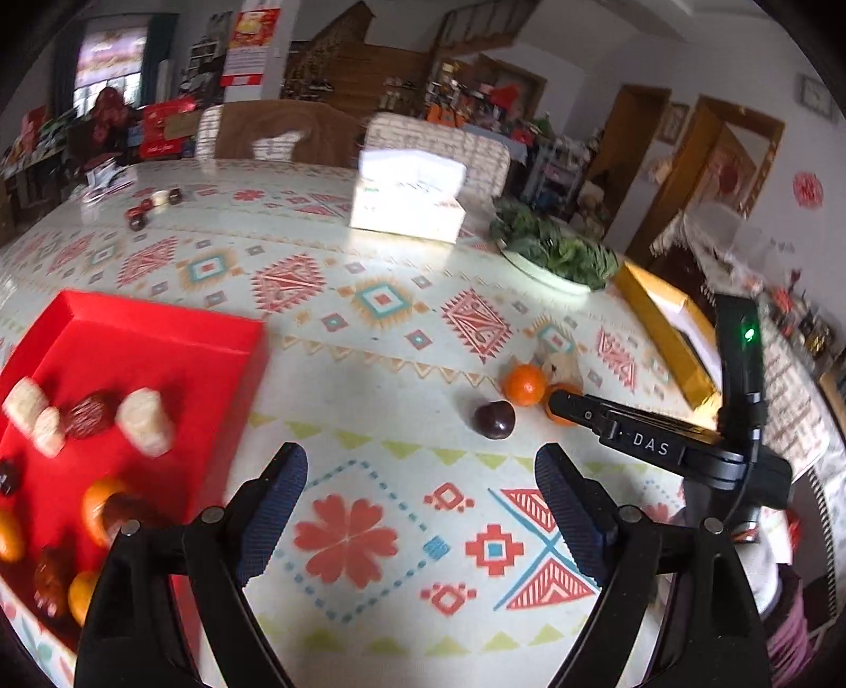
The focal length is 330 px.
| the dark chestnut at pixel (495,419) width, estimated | 2.9 centimeters. |
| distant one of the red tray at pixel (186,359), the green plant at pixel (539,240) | The green plant. |
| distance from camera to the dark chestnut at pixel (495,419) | 20.5 centimeters. |
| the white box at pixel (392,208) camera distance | 36.4 centimeters. |
